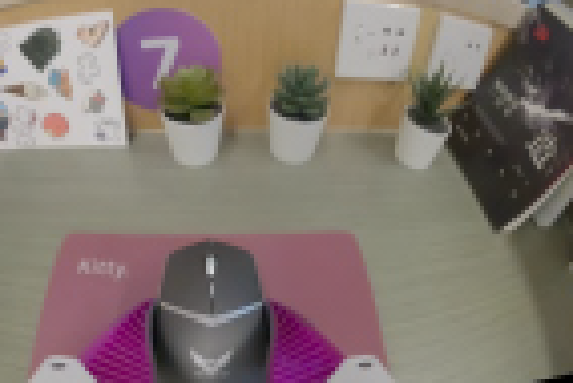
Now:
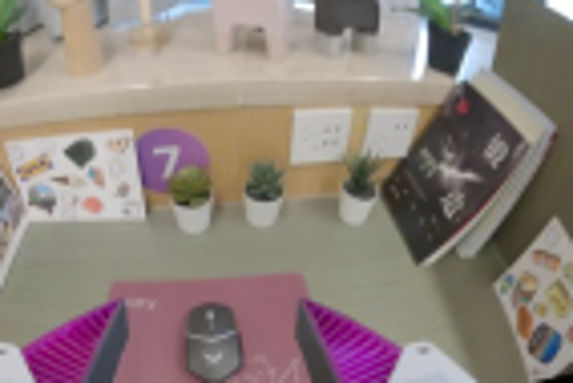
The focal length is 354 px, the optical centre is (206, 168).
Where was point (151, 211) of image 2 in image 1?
[135, 135]
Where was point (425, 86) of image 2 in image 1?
[499, 1]
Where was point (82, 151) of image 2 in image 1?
[44, 45]
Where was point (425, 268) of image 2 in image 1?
[506, 236]
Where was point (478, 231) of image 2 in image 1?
[561, 193]
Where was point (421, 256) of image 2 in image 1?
[502, 219]
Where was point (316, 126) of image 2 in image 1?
[374, 24]
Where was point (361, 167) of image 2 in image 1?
[431, 87]
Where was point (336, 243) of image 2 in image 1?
[396, 194]
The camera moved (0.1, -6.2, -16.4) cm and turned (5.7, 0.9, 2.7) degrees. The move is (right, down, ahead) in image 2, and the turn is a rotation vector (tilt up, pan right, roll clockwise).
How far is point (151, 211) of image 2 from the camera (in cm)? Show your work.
Same point in image 1: (135, 135)
Lens distortion: small
Without the rotation = (135, 135) rotated by (-5.7, -0.9, -2.7) degrees = (129, 174)
Disparity in y = 174 - 211 = -37 px
Pixels from centre = 174 - 168 = 6 px
Depth = (focal length * move down - pixels from centre * move ahead) / disparity = (354 * (-6.2) - 6 * (-16.4)) / (-37) = (-2194.8 - (-98.4)) / (-37) = -2096.4 / (-37) = 56.7 cm
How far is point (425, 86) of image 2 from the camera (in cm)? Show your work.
Same point in image 1: (499, 1)
Lens distortion: too large to triangulate
Estimated depth ≈ 45.2 cm
